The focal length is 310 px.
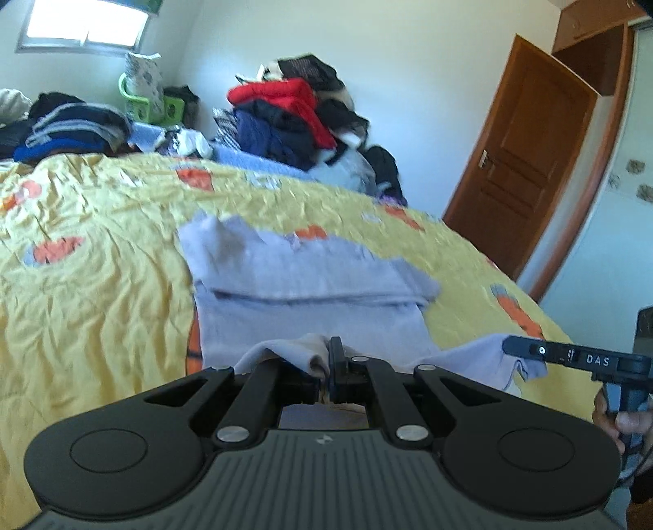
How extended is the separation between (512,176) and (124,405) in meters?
2.545

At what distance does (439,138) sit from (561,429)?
91.27 inches

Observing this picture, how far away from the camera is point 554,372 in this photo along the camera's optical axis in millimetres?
414

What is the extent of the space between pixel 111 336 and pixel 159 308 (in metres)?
0.062

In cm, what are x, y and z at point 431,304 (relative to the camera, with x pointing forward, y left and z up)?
(47.6, -17.6, -5.6)

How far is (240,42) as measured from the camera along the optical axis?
1.925m

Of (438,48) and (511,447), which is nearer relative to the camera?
(511,447)

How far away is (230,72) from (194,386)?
2.666 m

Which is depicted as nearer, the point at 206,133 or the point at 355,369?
the point at 355,369

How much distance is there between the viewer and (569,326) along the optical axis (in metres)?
1.033

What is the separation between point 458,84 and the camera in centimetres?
177.6

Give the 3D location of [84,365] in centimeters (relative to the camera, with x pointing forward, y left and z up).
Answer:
(18.3, 19.4, -7.7)

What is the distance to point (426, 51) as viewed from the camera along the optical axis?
1.714m

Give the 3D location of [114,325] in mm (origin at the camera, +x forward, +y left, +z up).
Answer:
(230, 192, -51)

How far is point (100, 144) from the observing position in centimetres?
50.8

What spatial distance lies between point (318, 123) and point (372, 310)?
4.889 feet

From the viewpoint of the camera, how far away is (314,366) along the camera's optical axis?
0.101m

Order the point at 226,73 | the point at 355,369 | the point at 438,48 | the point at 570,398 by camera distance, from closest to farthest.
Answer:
the point at 355,369 < the point at 570,398 < the point at 438,48 < the point at 226,73

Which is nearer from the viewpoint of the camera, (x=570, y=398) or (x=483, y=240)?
(x=570, y=398)

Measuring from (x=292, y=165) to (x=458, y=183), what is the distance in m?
1.296

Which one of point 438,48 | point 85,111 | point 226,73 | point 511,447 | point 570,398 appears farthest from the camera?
point 226,73

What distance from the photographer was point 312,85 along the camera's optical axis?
1546 millimetres

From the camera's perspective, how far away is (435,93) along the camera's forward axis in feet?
6.044
